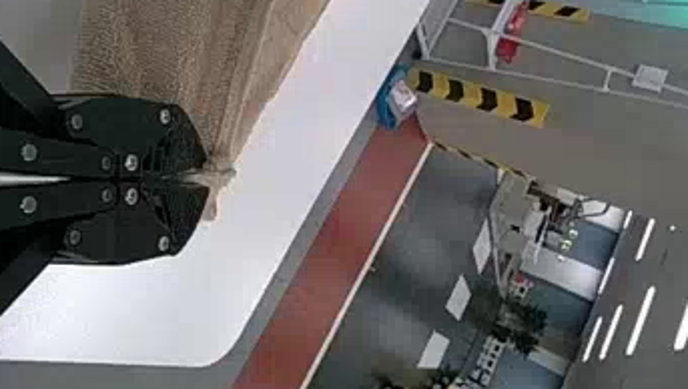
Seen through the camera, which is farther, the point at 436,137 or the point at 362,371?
the point at 362,371

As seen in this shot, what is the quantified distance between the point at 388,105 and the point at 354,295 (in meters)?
1.47

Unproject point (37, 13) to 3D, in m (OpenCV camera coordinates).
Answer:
(-0.192, -0.114, 0.269)

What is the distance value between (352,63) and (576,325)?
49.620ft

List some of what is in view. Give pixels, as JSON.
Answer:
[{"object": "towel", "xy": [181, 29]}]

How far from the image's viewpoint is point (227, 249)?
45.6 cm

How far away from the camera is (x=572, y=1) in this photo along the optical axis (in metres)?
2.29

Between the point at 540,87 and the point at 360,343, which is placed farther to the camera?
the point at 360,343

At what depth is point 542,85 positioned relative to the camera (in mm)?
2153

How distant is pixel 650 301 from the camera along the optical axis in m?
7.28

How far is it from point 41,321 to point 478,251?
7336mm

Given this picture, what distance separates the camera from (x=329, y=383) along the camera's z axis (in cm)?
339.1

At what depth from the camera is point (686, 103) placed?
189.7 centimetres

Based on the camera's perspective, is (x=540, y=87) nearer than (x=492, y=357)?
Yes

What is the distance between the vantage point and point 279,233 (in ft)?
1.72

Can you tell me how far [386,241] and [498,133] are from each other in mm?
1193

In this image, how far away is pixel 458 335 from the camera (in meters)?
8.73

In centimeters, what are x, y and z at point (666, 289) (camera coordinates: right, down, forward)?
(503.2, 148.5, 667.9)
